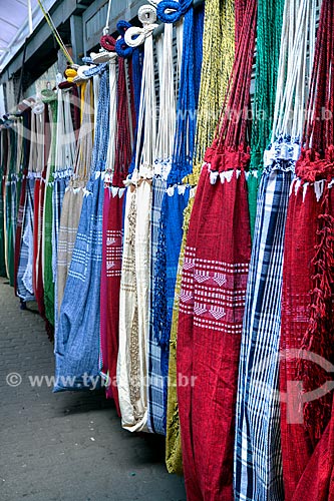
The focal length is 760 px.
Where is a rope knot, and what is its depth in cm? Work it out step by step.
Location: (146, 28)
Edge pixels: (129, 46), (153, 7)
Apparent span = √((153 − 129)² + (46 − 7)²) = 46 px
Real span ≈ 19.5 cm
Depth = focal length × real span ÷ apparent span = 760 × 19.5 ÷ 46 = 322.2 cm
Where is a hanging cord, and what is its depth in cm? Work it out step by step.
Location: (146, 91)
Edge pixels: (144, 5), (146, 175)
Apparent span = √((146 − 144)² + (175 − 5)²) = 170 px
Real span ≈ 73.8 cm
Depth = focal length × real span ÷ apparent span = 760 × 73.8 ÷ 170 = 329.9 cm
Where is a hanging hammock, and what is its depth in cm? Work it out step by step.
Location: (156, 203)
Edge pixels: (153, 432), (169, 23)
Apparent span = √((169 − 153)² + (432 − 23)²) = 409 px
Real span ≈ 170.9 cm
Depth = focal length × real span ÷ apparent span = 760 × 170.9 ÷ 409 = 317.6 cm
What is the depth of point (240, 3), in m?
2.69
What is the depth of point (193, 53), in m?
2.96
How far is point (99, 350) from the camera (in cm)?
380.5
